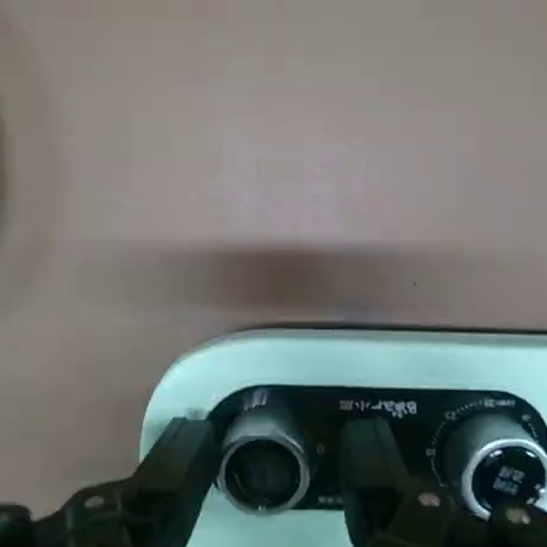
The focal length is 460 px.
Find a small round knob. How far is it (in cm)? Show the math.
Location: (495, 464)
Edge pixels: (459, 490), (533, 438)
Apparent size = √((533 - 459)² + (490 - 438)²) = 90 px
Real size ≈ 3.1 cm
Distance from the camera = focal length × real size / apparent size = 460 × 3.1 / 90 = 15.8 cm
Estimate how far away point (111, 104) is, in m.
0.21
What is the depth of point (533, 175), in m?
0.22
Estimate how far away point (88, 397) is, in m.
0.23
